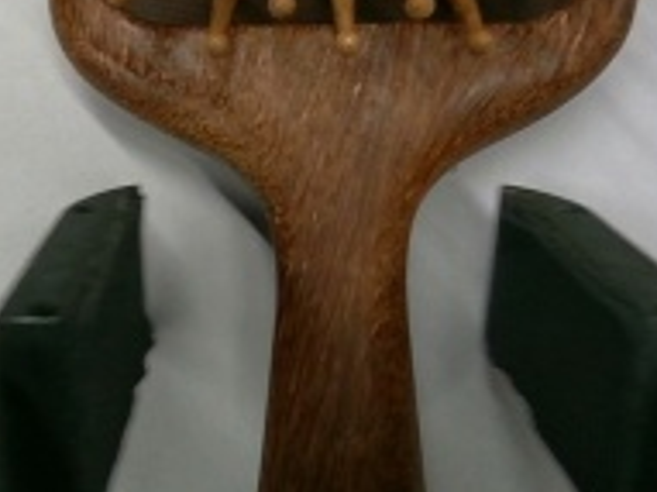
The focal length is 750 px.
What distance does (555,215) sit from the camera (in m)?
0.09

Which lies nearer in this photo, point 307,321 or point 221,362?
point 307,321

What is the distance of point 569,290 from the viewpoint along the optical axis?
7.7 cm

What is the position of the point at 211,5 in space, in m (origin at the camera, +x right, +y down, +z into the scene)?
(-0.013, -0.027, 0.082)

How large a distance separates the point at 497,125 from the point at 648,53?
0.05m

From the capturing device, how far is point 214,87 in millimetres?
84

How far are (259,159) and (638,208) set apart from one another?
6.2 cm

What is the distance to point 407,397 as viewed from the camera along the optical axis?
84 millimetres

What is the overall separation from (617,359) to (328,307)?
0.03m

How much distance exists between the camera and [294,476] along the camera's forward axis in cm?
9.4

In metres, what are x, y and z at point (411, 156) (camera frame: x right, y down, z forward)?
(0.009, -0.010, 0.085)

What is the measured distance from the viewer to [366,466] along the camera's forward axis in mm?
89

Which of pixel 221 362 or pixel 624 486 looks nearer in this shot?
pixel 624 486

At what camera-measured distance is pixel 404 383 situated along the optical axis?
0.08 meters

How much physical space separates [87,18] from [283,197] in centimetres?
3.1

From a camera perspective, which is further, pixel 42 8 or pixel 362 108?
pixel 42 8

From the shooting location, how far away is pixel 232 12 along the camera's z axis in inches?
3.25

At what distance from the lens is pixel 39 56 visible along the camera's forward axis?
11.3 centimetres

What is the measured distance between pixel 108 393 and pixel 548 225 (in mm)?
50

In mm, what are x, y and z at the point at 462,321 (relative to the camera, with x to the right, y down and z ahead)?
(19, 11, 114)
